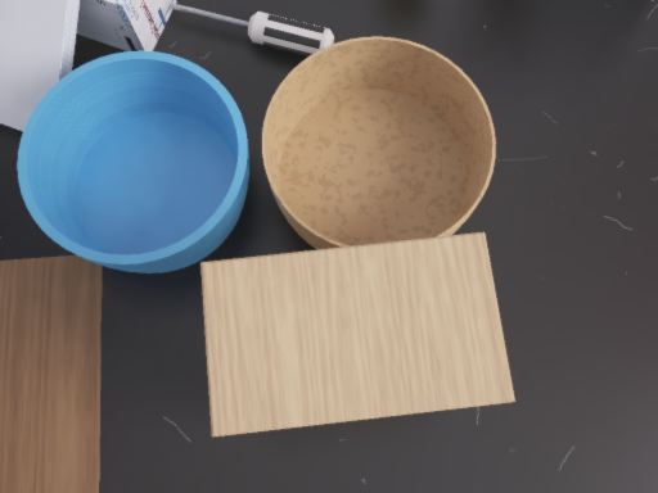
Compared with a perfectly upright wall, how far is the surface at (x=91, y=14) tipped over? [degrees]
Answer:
0
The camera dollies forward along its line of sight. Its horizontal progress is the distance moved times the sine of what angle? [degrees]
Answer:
15
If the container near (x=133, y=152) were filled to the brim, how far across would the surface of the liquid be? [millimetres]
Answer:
98
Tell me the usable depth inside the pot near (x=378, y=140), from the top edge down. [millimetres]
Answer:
43
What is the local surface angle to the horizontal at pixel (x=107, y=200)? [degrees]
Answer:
0
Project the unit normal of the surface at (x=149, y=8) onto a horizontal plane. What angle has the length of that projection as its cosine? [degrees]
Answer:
0
